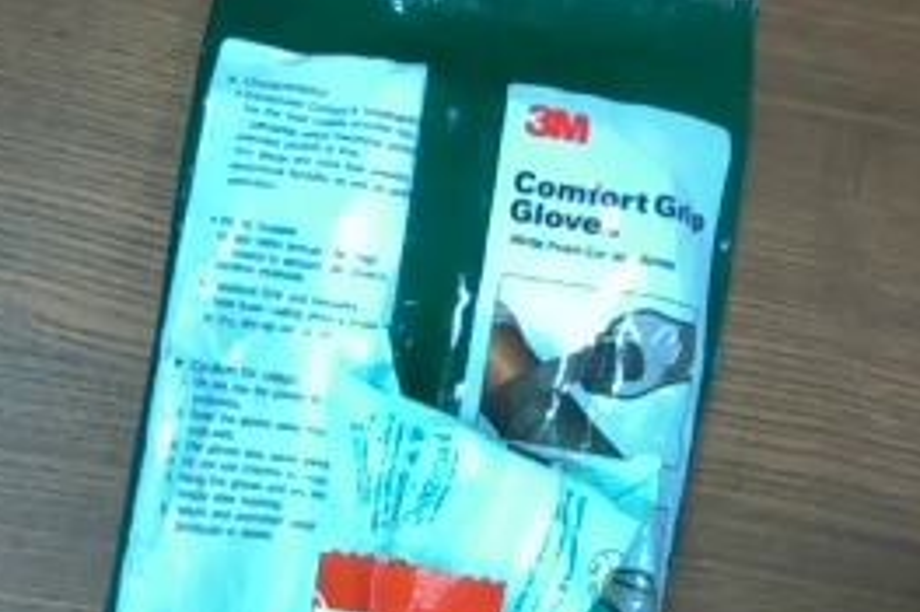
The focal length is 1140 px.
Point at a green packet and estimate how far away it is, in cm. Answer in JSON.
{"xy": [460, 197], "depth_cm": 27.1}
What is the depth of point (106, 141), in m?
0.28
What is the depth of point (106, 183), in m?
0.27
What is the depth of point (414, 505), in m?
0.22
